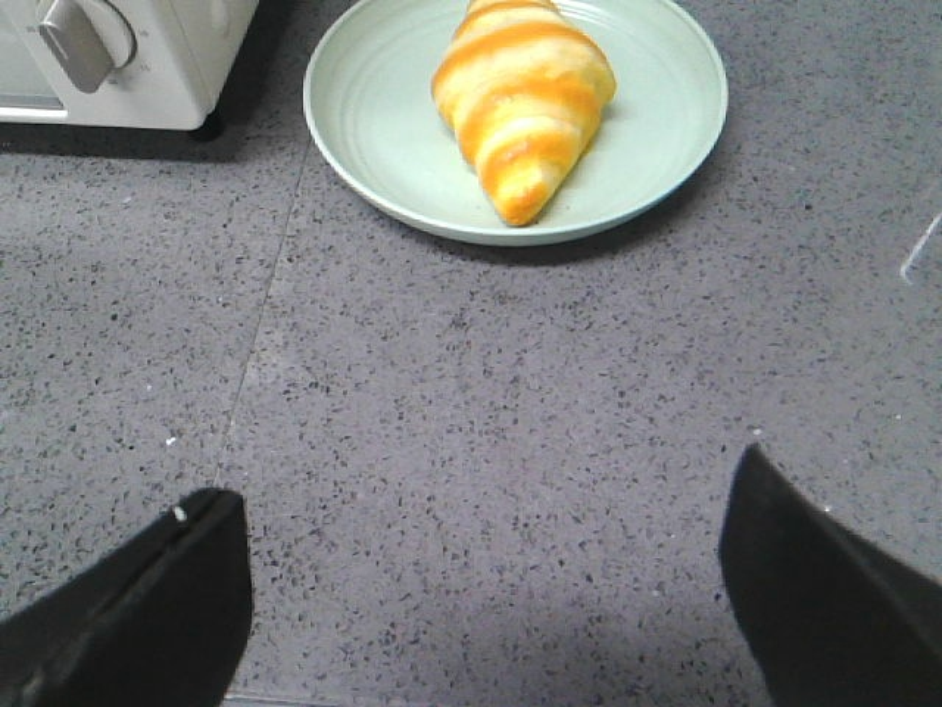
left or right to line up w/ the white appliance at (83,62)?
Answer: left
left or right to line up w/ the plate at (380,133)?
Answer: left
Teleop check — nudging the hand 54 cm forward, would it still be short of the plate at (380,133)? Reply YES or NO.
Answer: NO
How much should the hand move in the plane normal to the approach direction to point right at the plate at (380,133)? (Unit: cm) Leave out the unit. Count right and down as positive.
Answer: -4.8, -3.9
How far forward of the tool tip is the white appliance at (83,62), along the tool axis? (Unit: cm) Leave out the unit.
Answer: 20.6
